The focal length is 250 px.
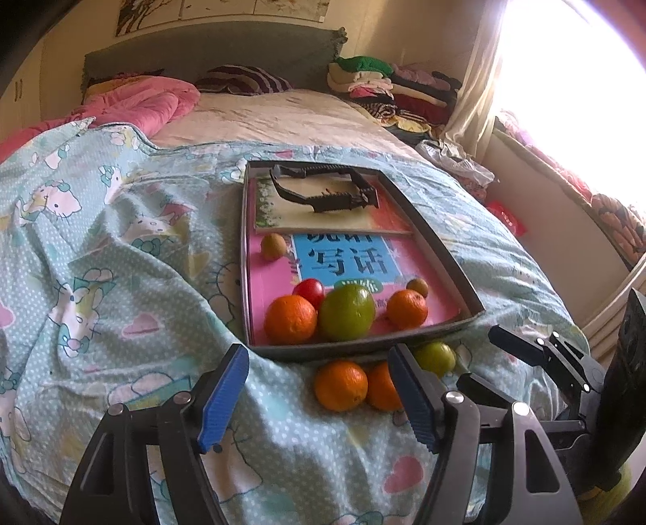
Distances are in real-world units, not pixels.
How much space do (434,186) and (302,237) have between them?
0.39 metres

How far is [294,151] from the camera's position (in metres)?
0.44

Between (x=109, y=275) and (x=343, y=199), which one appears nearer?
(x=109, y=275)

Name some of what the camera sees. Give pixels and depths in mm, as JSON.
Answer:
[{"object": "orange", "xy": [289, 318], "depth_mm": 164}]

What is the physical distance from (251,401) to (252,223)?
20.5 centimetres

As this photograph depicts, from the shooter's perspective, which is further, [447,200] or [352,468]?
[447,200]

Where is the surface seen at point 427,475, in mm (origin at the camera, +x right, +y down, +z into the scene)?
(85, 155, 140)

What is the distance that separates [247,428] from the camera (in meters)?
0.12

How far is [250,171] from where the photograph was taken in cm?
34.4

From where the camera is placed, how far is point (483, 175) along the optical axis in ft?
3.81

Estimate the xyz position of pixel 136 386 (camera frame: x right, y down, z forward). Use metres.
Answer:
(-0.119, 0.067, 0.116)

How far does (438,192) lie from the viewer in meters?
0.47

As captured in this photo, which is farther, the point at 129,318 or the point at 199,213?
the point at 199,213

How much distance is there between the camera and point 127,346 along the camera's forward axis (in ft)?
0.48

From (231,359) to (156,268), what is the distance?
0.529 ft

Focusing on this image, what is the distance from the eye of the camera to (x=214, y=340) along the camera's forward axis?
0.16 m

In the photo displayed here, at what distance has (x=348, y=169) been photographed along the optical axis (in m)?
0.36
